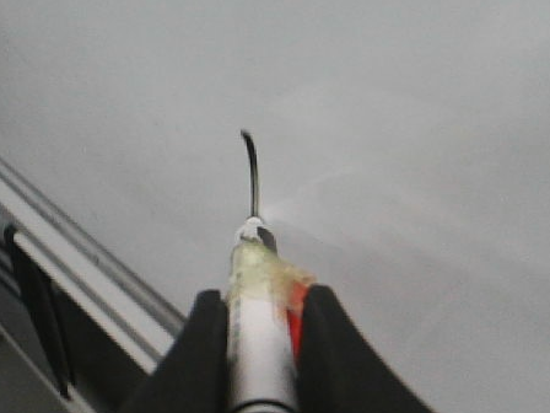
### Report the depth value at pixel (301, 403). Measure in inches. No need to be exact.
Close to 4 in.

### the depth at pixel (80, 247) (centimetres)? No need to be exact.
It's roughly 37 cm from the lens.

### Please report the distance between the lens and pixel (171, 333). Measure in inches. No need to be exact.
Its depth is about 13 in.

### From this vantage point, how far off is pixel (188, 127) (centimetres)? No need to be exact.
Close to 22 cm.

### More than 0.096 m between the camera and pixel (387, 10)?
yes

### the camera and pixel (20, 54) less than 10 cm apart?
no

